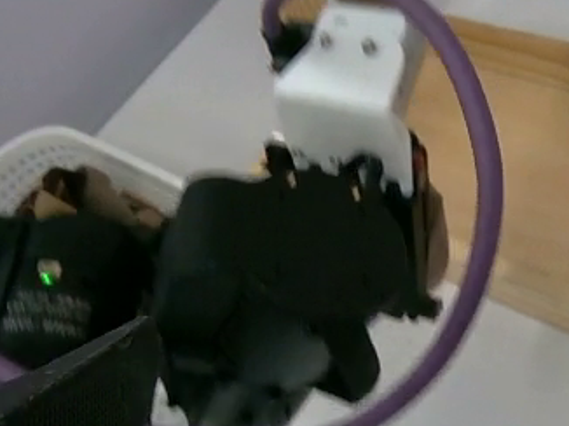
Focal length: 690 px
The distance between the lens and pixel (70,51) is 86.8 centimeters.
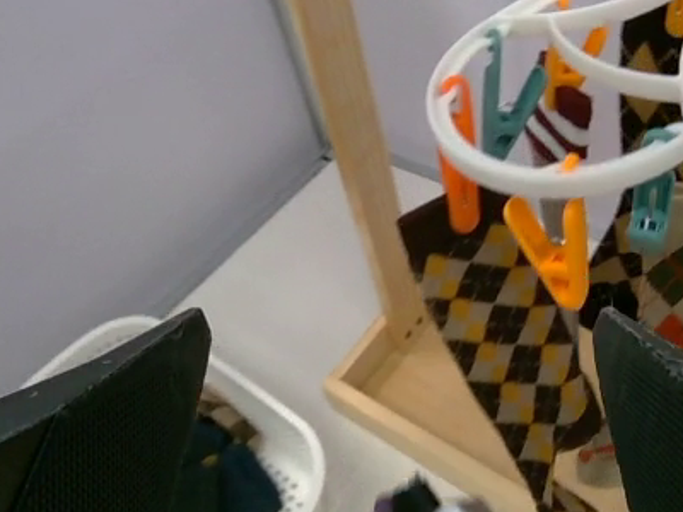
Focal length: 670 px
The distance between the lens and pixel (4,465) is 7.8 centimeters.
